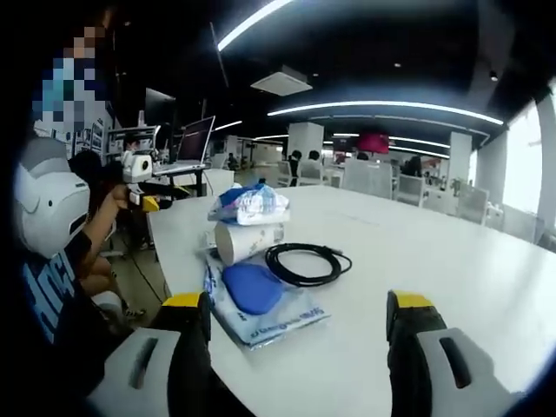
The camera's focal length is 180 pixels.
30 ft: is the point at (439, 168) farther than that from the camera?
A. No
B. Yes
A
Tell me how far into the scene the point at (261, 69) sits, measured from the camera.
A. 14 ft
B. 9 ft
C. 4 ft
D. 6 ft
B
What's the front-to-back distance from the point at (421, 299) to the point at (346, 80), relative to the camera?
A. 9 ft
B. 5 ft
A
